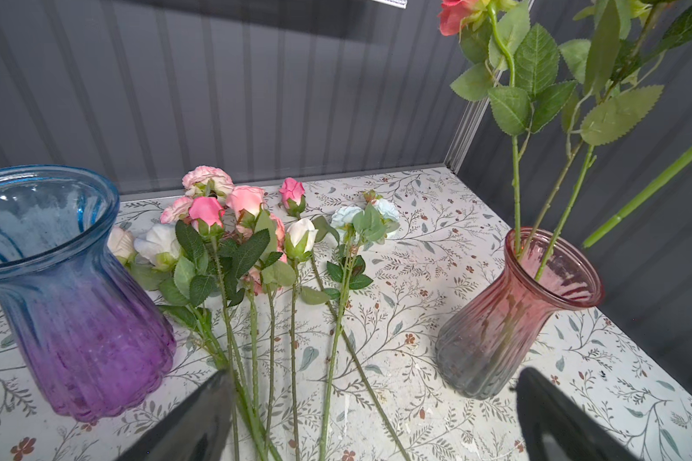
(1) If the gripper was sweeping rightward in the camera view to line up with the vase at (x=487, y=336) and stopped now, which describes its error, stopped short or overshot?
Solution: stopped short
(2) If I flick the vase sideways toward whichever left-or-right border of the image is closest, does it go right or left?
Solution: right
